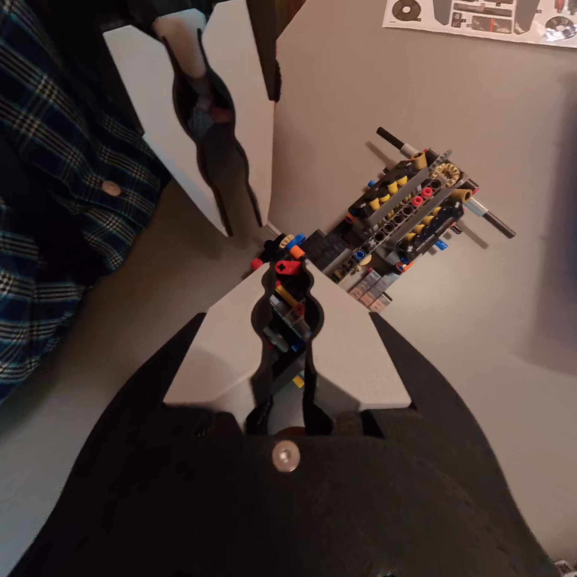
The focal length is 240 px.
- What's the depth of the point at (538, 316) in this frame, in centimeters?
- Close to 16.6 cm.
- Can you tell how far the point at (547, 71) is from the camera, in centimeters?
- Around 19.3 cm.
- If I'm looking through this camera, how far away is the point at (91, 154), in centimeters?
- I'd estimate 15.1 cm.
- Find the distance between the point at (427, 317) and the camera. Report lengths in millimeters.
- 170 mm.
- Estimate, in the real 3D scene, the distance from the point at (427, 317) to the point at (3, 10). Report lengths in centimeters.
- Straight line: 26.5 cm.
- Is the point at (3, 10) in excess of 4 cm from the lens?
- yes
